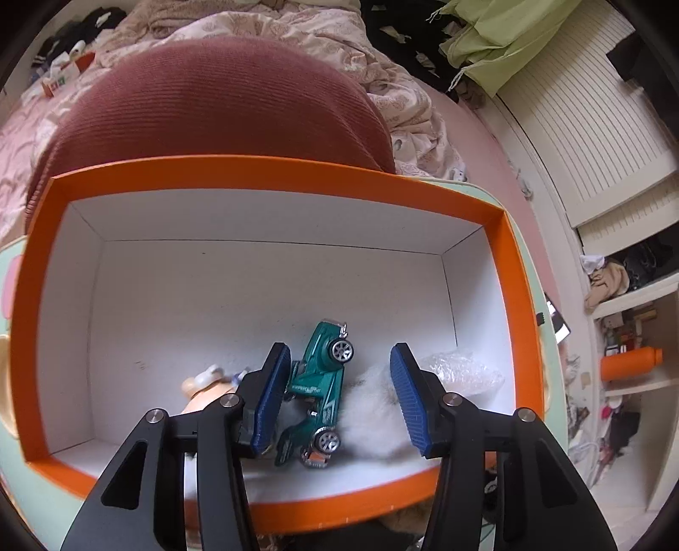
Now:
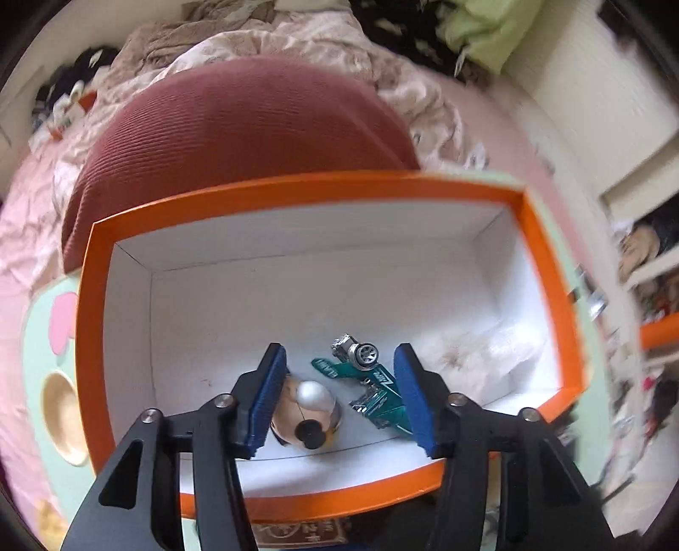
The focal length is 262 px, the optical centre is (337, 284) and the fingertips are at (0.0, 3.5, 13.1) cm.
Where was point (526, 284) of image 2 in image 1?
[491, 305]
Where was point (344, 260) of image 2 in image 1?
[308, 258]
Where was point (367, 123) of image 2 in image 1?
[353, 121]
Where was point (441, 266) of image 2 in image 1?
[409, 278]
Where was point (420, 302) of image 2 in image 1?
[383, 313]
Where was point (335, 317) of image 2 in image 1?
[294, 316]
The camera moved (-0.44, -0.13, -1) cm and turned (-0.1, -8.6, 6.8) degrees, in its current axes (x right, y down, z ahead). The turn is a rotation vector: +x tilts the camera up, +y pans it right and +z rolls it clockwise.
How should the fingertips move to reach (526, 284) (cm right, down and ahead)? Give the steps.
Match in image 1: (491, 305)
Lens distortion: too large to triangulate
Estimated depth ≈ 14.0 cm
Right of the camera ≈ 12.4 cm
Down from the camera ≈ 0.0 cm
Offset = (right, down, depth) − fingertips = (12.4, 0.0, 14.0) − (0.0, 3.5, 13.1) = (12.4, -3.5, 0.9) cm
Between the fingers? no
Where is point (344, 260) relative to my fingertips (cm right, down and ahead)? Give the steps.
Match in image 1: (308, 258)
Lens distortion: small
Without the rotation = (308, 258) rotated by (0.1, 8.6, -6.8) degrees = (344, 259)
Disparity in y = 259 − 260 = -1 px, too small to triangulate
Estimated depth ≈ 15.6 cm
Right of the camera = (x − centre x) × depth ÷ focal length = (344 − 337) × 15.6 ÷ 262 = 0.4 cm
Down from the camera = (y − centre y) × depth ÷ focal length = (260 − 284) × 15.6 ÷ 262 = -1.4 cm
Offset = (right, down, depth) − fingertips = (0.4, -1.4, 15.6) − (0.0, 3.5, 13.1) = (0.4, -4.9, 2.5) cm
Between the fingers? no
